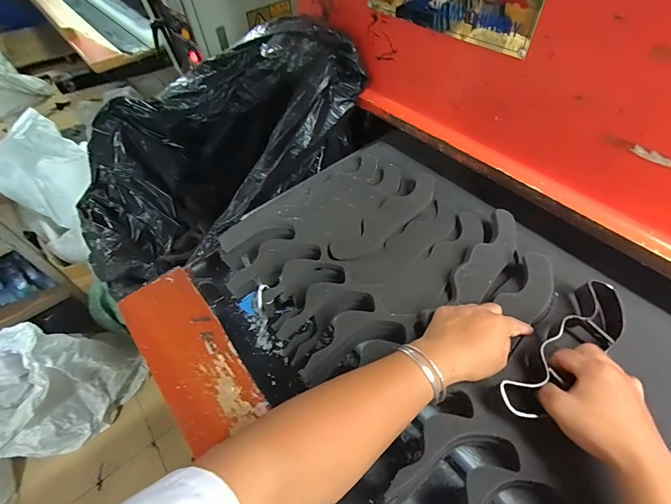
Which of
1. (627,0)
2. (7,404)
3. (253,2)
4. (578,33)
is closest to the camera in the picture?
(627,0)

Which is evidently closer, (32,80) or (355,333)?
(355,333)

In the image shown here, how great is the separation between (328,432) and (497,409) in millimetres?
191

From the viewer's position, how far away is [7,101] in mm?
1966

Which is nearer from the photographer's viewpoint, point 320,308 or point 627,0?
point 627,0

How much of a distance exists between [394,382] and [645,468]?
20.1 cm

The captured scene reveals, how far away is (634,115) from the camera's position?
1.141 ft

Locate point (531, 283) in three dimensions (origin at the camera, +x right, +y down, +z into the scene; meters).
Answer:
(0.251, 0.040, 0.426)

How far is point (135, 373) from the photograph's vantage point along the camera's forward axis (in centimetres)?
137.8

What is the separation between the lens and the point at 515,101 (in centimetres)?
43.6

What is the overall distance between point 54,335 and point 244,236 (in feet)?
2.892

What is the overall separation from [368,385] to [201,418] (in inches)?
10.29

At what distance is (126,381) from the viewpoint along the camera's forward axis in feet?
4.435

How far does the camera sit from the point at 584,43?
345 mm

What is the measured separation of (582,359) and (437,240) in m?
0.226

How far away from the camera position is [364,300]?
47.0 cm

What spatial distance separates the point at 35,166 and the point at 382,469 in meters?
1.534

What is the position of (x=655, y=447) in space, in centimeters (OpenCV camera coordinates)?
(26.0, 15.8, 27.2)

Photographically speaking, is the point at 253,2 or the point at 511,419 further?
the point at 253,2

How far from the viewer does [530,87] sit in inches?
16.21

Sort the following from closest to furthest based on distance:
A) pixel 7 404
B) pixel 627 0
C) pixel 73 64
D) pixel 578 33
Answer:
pixel 627 0
pixel 578 33
pixel 7 404
pixel 73 64

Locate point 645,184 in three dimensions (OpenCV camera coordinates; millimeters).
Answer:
(353, -77, 371)

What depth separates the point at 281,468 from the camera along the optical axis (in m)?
0.277
